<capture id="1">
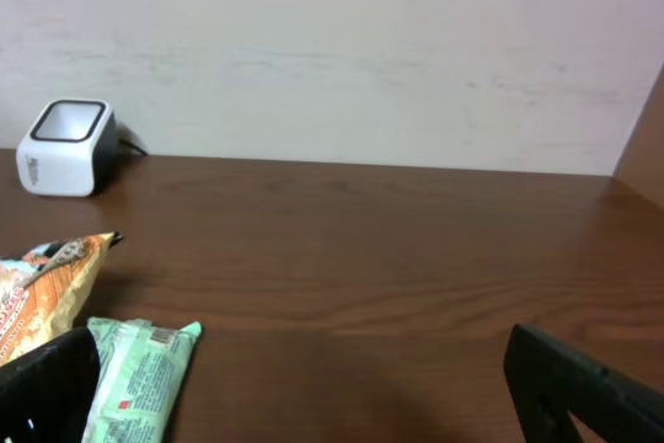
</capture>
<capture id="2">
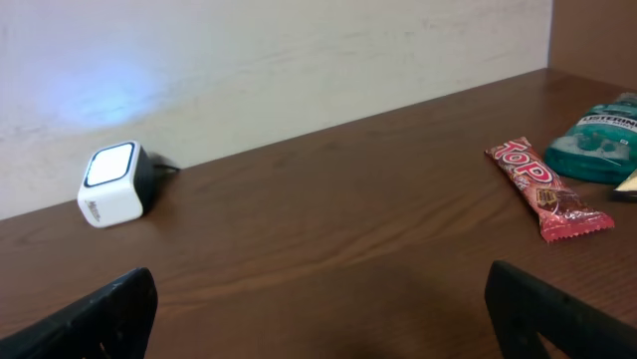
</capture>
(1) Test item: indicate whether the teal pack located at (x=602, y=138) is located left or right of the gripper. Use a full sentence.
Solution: Relative to the gripper, the teal pack located at (x=602, y=138) is on the right.
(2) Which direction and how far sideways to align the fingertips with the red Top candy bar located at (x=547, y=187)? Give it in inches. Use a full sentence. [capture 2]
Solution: The left/right displacement of the red Top candy bar located at (x=547, y=187) relative to the tool tip is 9.2 inches right.
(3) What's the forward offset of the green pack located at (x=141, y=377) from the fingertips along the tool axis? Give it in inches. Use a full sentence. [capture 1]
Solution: The forward offset of the green pack located at (x=141, y=377) from the gripper's fingertips along the gripper's axis is 4.3 inches.
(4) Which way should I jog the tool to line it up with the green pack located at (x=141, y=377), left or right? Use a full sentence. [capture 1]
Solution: Aligning the TCP with the green pack located at (x=141, y=377) requires a shift to the left.
